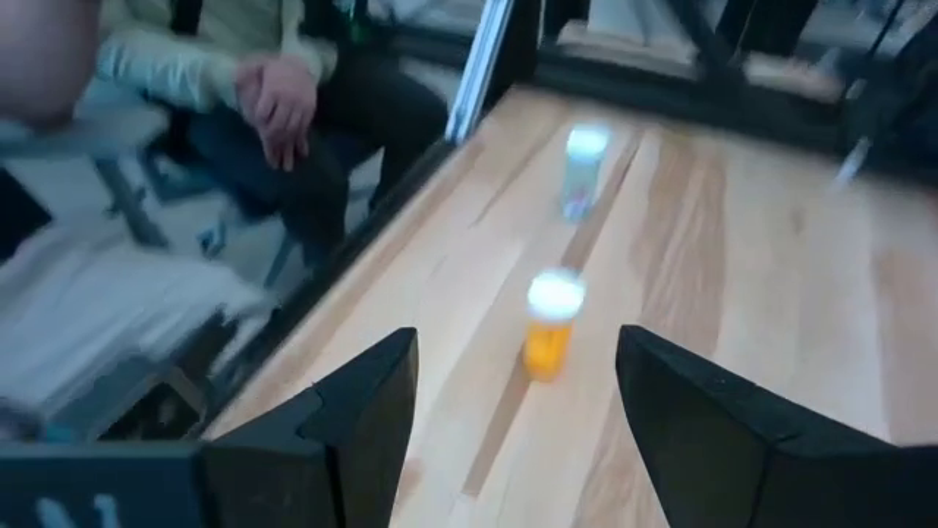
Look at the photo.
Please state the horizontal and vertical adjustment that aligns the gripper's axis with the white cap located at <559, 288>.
You'd move 3.0 centimetres to the right and 3.6 centimetres down.
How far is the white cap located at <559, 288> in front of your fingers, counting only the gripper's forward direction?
Approximately 11.9 centimetres.
